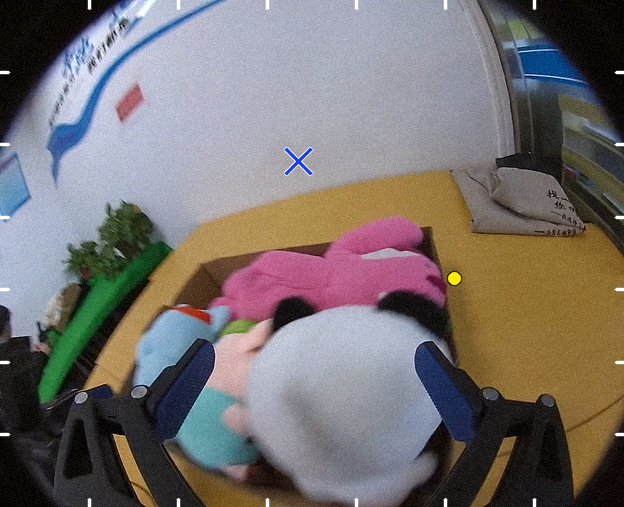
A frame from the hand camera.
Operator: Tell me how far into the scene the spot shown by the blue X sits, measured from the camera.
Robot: about 0.788 meters
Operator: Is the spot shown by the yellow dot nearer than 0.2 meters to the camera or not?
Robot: no
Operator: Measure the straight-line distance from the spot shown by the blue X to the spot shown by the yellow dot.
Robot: about 0.661 meters
